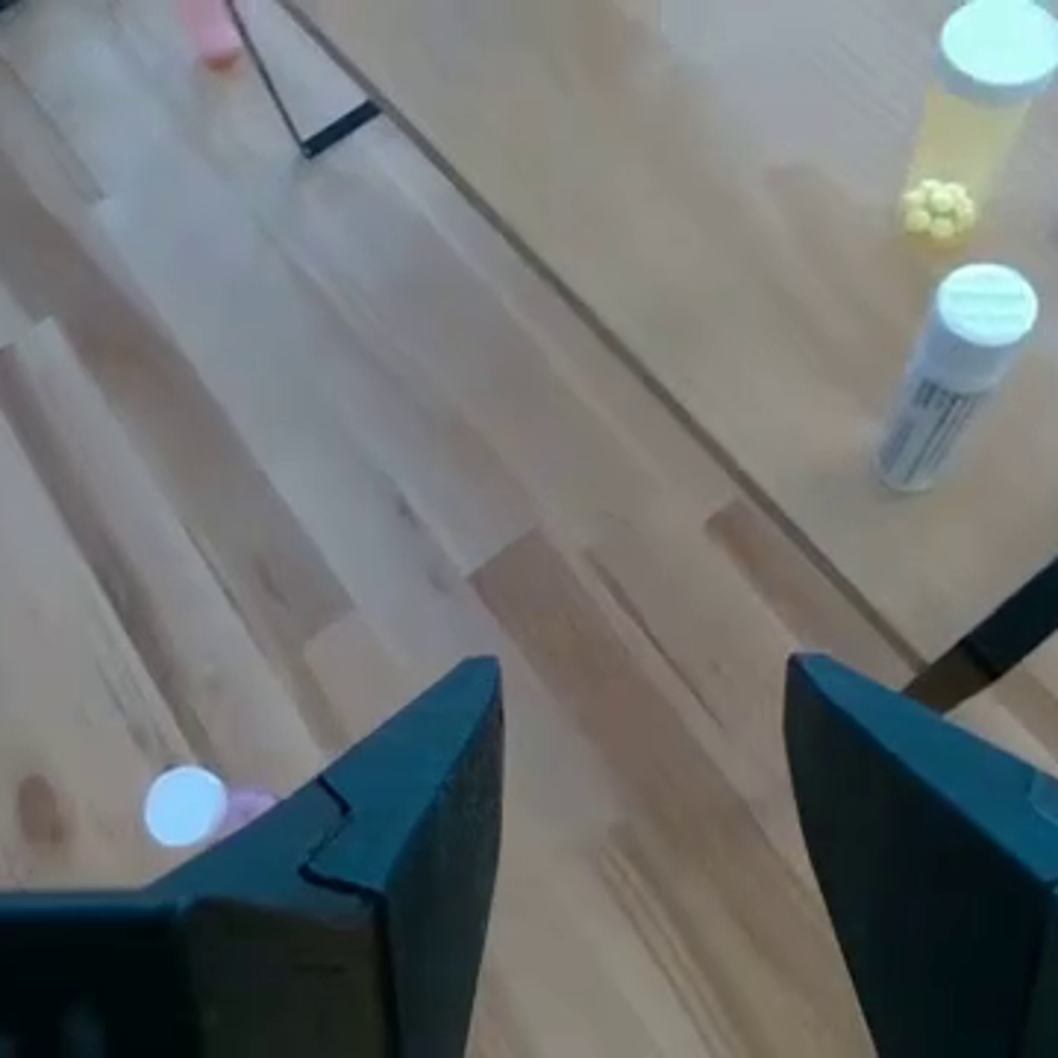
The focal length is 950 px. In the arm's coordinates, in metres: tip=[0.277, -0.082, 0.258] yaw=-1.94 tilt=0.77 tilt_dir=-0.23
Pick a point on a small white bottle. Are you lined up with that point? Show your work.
Small white bottle: pixel (983, 312)
Spot straight below the gripper: (695, 863)
Offset right in the image ≈ 0.061 m
Offset up in the image ≈ 0.081 m
Image right, in the arm's axes = (cos(yaw), sin(yaw)) = (cos(-1.94), sin(-1.94)) = (-0.361, -0.933)
Image up, in the arm's axes = (-sin(yaw), cos(yaw)) = (0.933, -0.361)
Move = offset right × image right + offset up × image up = 0.061 × (-0.361, -0.933) + 0.081 × (0.933, -0.361) = (0.054, -0.086) m
New position = tip + move = (0.277, -0.082) + (0.054, -0.086) = (0.331, -0.168) m
Length of the move = √(0.054² + (-0.086)²) = 0.102 m
Lined up (within 0.02 m)? 0.102 ≥ 0.02, so no
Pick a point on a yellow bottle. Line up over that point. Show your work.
Yellow bottle: pixel (956, 166)
Spot straight below the gripper: (695, 863)
Offset right in the image ≈ 0.078 m
Offset up in the image ≈ 0.160 m
Image right, in the arm's axes = (cos(yaw), sin(yaw)) = (cos(-1.94), sin(-1.94)) = (-0.361, -0.933)
Image up, in the arm's axes = (-sin(yaw), cos(yaw)) = (0.933, -0.361)
Move = offset right × image right + offset up × image up = 0.078 × (-0.361, -0.933) + 0.160 × (0.933, -0.361) = (0.121, -0.131) m
New position = tip + move = (0.277, -0.082) + (0.121, -0.131) = (0.398, -0.213) m
Length of the move = √(0.121² + (-0.131)²) = 0.178 m
Lined up before moving (within 0.02 m)? 0.178 ≥ 0.02, so no
